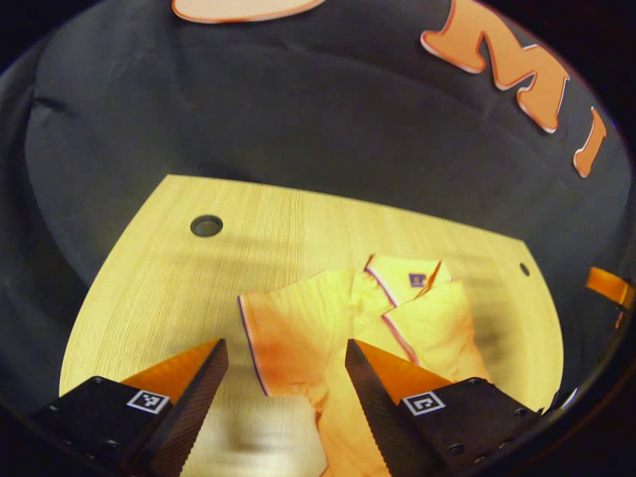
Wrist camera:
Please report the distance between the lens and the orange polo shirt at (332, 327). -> About 29.7 cm
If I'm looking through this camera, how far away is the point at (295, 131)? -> About 39.1 cm
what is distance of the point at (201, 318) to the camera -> About 26.9 cm
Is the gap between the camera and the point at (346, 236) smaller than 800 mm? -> Yes
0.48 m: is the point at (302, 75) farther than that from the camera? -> No
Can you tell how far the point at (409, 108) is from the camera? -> About 34.2 cm
